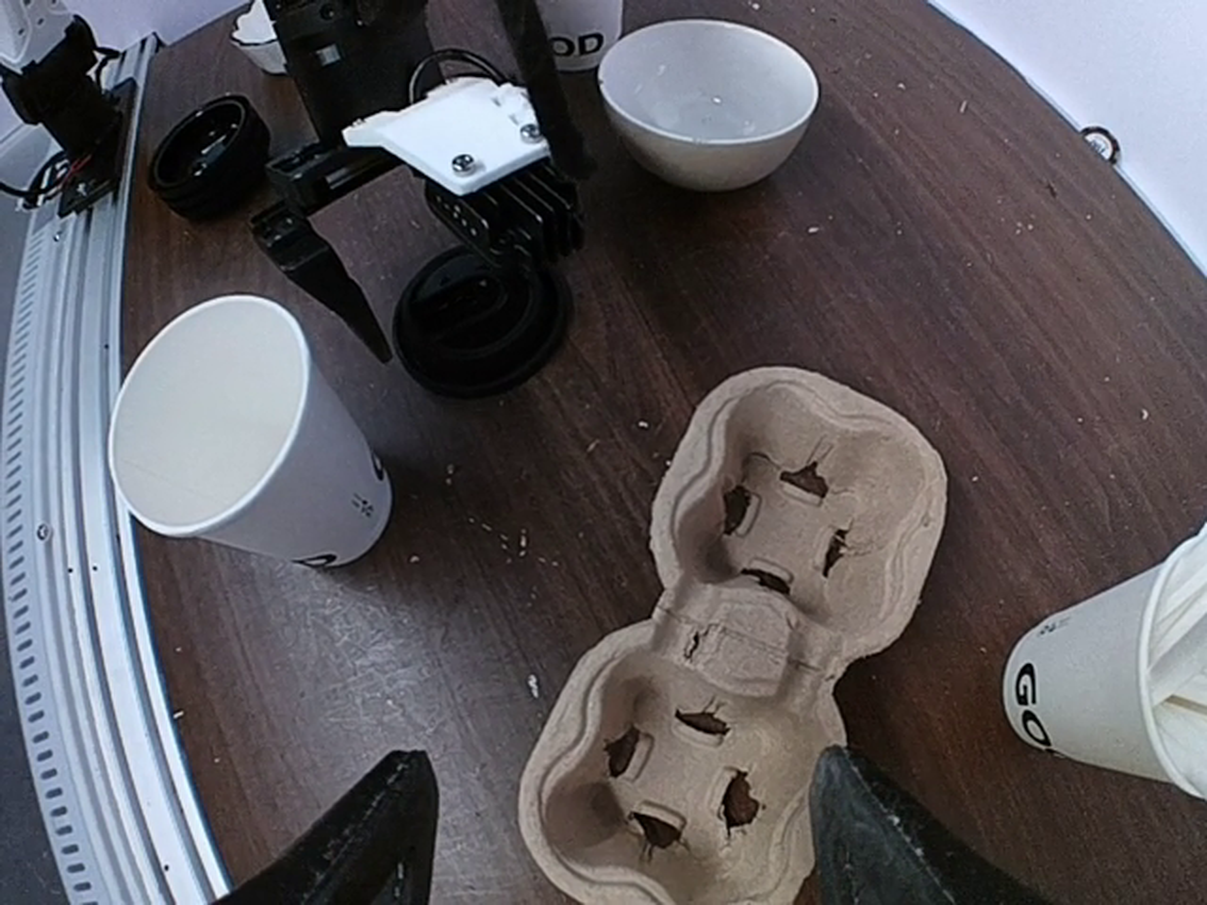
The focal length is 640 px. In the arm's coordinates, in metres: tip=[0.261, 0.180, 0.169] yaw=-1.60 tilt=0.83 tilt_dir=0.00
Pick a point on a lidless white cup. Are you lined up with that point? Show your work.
Lidless white cup: pixel (236, 447)
Spot straight below the gripper: (634, 744)
Error right in the picture ≈ -0.147 m
Error up in the picture ≈ 0.100 m
Picture right, in the arm's axes = (cos(yaw), sin(yaw)) = (cos(-1.60), sin(-1.60)) = (-0.029, -1.000)
Picture up, in the arm's axes = (-sin(yaw), cos(yaw)) = (1.000, -0.029)
Move = error right × picture right + error up × picture up = -0.147 × (-0.029, -1.000) + 0.100 × (1.000, -0.029) = (0.104, 0.144) m
Target = tip + move = (0.261, 0.180) + (0.104, 0.144) = (0.365, 0.324) m
Length of the move = √(0.104² + 0.144²) = 0.178 m
Lined up (within 0.02 m)? 0.178 ≥ 0.02, so no
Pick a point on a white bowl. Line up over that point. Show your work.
White bowl: pixel (710, 98)
Spot straight below the gripper: (634, 744)
Error right in the picture ≈ 0.054 m
Error up in the picture ≈ 0.341 m
Picture right, in the arm's axes = (cos(yaw), sin(yaw)) = (cos(-1.60), sin(-1.60)) = (-0.029, -1.000)
Picture up, in the arm's axes = (-sin(yaw), cos(yaw)) = (1.000, -0.029)
Move = error right × picture right + error up × picture up = 0.054 × (-0.029, -1.000) + 0.341 × (1.000, -0.029) = (0.339, -0.064) m
Target = tip + move = (0.261, 0.180) + (0.339, -0.064) = (0.600, 0.116) m
Length of the move = √(0.339² + (-0.064)²) = 0.345 m
Lined up already (within 0.02 m)? 0.345 ≥ 0.02, so no
